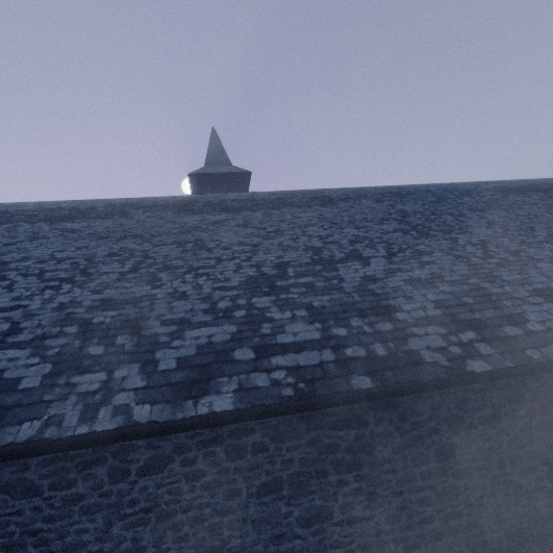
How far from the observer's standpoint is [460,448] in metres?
5.19

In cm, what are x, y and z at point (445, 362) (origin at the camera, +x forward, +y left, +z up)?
(546, -281, -145)

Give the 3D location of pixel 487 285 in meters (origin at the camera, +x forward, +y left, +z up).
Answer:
(7.45, -4.74, -0.23)

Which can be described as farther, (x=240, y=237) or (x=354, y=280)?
(x=240, y=237)

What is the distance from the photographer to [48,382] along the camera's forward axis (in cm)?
496

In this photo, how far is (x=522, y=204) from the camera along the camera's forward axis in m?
12.0

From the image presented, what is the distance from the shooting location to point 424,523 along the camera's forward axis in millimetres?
4878

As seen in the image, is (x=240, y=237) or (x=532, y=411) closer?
(x=532, y=411)

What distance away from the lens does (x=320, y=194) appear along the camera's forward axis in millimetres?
12624

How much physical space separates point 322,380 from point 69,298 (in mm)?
5435

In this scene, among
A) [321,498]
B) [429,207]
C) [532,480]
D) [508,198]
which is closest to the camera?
[321,498]

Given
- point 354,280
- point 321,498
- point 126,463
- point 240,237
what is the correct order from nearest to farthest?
1. point 126,463
2. point 321,498
3. point 354,280
4. point 240,237

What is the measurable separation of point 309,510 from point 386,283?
4.69 metres

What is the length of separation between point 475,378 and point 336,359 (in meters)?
2.21

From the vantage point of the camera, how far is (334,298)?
6931 mm

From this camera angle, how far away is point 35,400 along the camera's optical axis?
469 cm

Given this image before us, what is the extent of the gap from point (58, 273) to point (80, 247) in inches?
55.3

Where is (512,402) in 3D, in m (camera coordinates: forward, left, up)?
(5.48, -3.97, -2.13)

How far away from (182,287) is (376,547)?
226 inches

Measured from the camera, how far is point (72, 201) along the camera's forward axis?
11248 millimetres

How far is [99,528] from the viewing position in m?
4.21

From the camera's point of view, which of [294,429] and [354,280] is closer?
[294,429]

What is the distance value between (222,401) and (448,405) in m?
3.62
